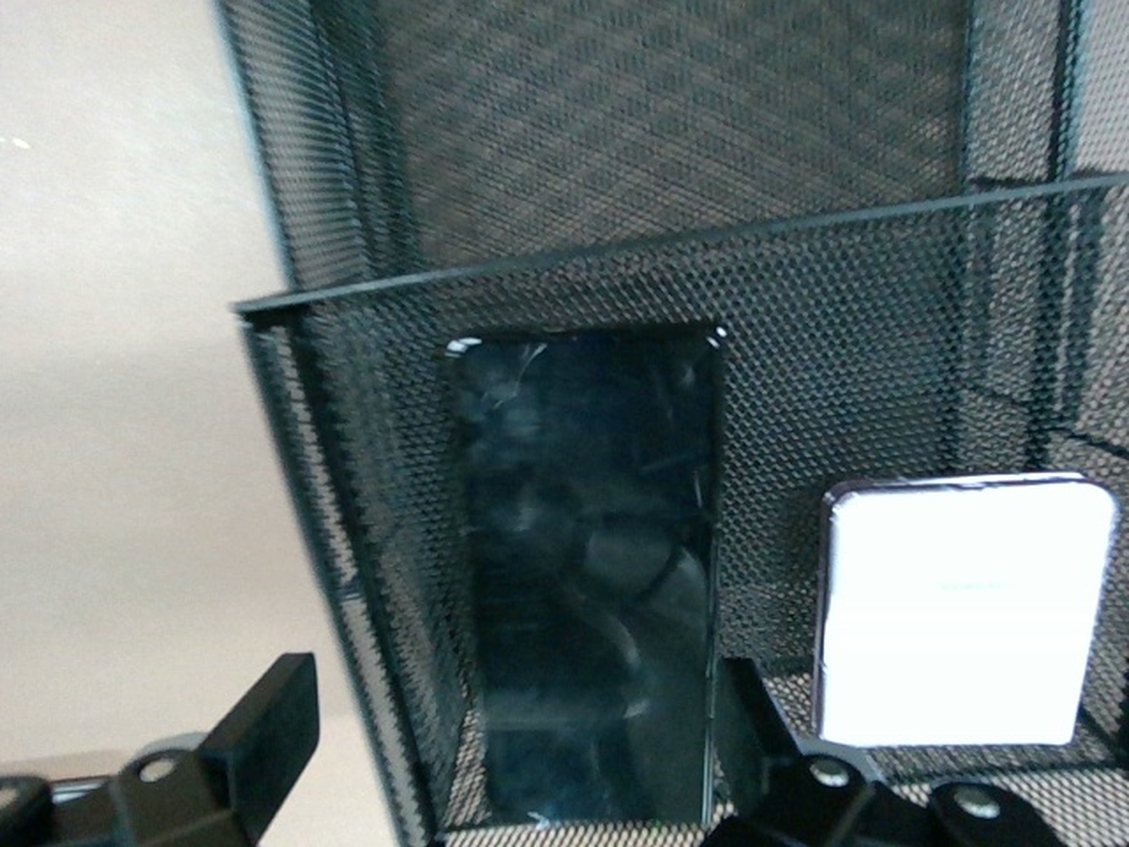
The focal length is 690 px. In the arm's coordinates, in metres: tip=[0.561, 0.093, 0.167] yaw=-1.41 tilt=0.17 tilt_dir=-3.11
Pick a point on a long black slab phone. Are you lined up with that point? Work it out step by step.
Long black slab phone: at (590, 600)
Where the gripper would land: (532, 598)
Offset right in the image: about 0.016 m
Offset up in the image: about 0.000 m
Image right, in the arm's axes = (cos(yaw), sin(yaw)) = (cos(-1.41), sin(-1.41)) = (0.160, -0.987)
Image up, in the arm's axes = (-sin(yaw), cos(yaw)) = (0.987, 0.160)
Move = offset right * image right + offset up * image up = 0.016 * (0.160, -0.987) + 0.000 * (0.987, 0.160) = (0.003, -0.016) m
Goal = tip + move = (0.561, 0.093) + (0.003, -0.016) = (0.564, 0.077) m
Distance to move = sqrt(0.003^2 + (-0.016)^2) = 0.016 m
Lined up (within 0.02 m)? 0.016 < 0.02, so yes
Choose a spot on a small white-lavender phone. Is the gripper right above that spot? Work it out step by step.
Small white-lavender phone: at (962, 607)
Where the gripper would land: (532, 598)
Offset right in the image: about 0.121 m
Offset up in the image: about 0.000 m
Image right, in the arm's axes = (cos(yaw), sin(yaw)) = (cos(-1.41), sin(-1.41)) = (0.160, -0.987)
Image up, in the arm's axes = (-sin(yaw), cos(yaw)) = (0.987, 0.160)
Move = offset right * image right + offset up * image up = 0.121 * (0.160, -0.987) + 0.000 * (0.987, 0.160) = (0.019, -0.119) m
Goal = tip + move = (0.561, 0.093) + (0.019, -0.119) = (0.580, -0.026) m
Distance to move = sqrt(0.019^2 + (-0.119)^2) = 0.121 m
Lined up (within 0.02 m)? 0.121 >= 0.02, so no
